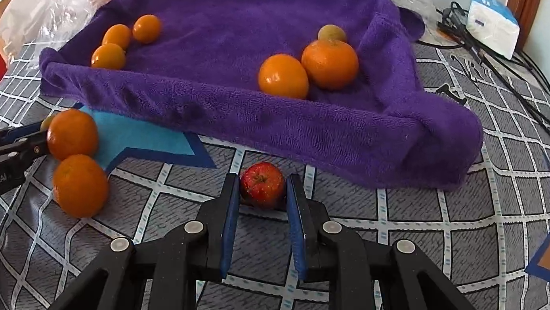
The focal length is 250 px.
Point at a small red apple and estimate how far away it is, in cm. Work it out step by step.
Location: (263, 180)
Opposite edges: (242, 174), (283, 194)
Apparent size = sqrt((283 - 242)^2 + (194 - 174)^2) = 46 px
Actual size: about 2.2 cm
Depth = focal length * actual size / apparent size = 250 * 2.2 / 46 = 12.0 cm
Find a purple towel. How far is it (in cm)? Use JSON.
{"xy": [380, 132], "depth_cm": 11.0}
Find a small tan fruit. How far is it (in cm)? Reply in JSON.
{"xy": [331, 31], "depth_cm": 19.0}
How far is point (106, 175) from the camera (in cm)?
13.7
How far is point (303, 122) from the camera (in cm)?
12.2
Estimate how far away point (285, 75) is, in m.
0.147
